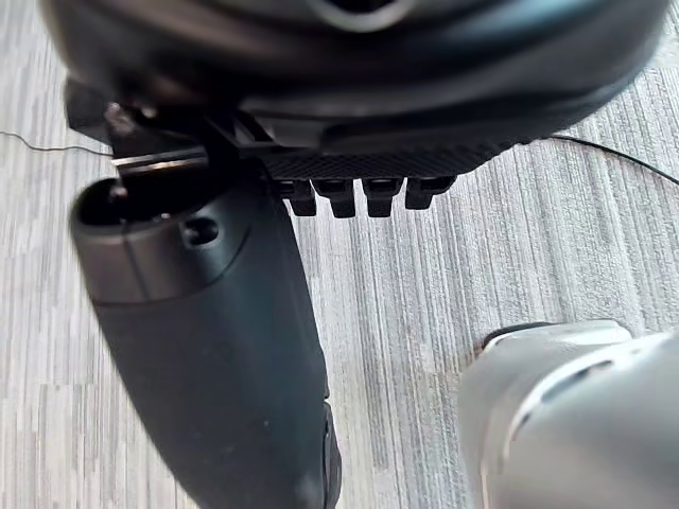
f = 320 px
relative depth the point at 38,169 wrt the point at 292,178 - 741 mm
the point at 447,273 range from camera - 567 mm
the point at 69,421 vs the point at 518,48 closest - the point at 518,48
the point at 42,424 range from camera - 714 mm
